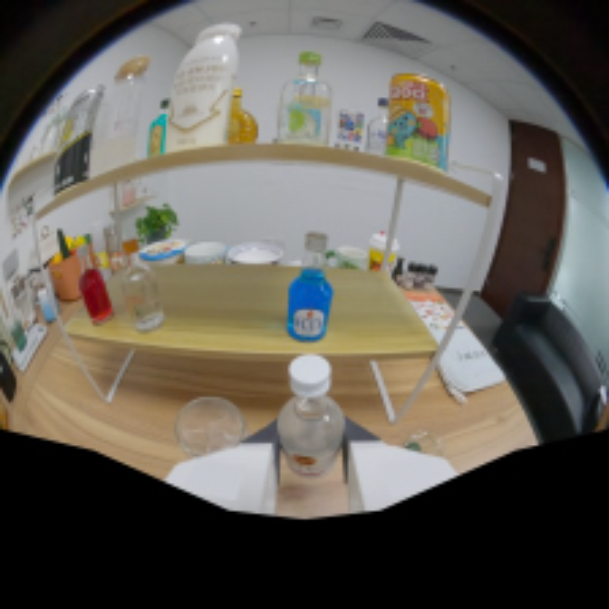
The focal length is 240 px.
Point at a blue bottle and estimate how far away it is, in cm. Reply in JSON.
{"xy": [311, 305], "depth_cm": 20.2}
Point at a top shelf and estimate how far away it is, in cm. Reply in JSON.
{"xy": [273, 153], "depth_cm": 12.1}
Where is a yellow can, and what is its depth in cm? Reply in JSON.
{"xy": [414, 120], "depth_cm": 12.0}
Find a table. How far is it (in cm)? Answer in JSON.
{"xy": [123, 409], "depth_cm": 27.2}
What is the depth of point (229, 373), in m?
0.38
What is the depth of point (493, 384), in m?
0.36
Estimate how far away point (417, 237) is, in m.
2.06
